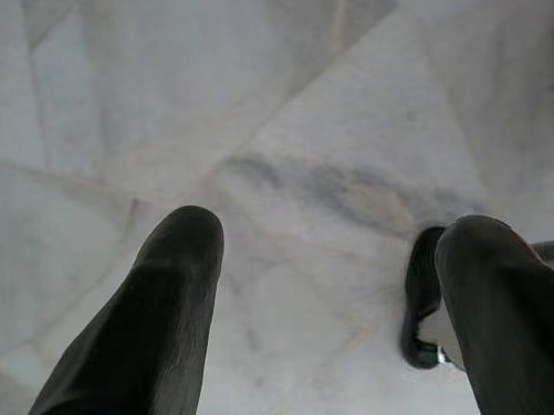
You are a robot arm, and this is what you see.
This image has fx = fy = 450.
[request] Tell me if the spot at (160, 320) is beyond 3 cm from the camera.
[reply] Yes.
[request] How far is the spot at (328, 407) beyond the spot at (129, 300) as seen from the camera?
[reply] 56 cm.
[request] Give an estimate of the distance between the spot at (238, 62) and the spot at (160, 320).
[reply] 63 cm.
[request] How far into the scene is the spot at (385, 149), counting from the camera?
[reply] 62 cm.
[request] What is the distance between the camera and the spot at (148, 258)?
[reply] 8 cm.
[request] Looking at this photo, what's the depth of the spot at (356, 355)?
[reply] 62 cm.
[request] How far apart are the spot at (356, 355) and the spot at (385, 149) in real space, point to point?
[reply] 29 cm.
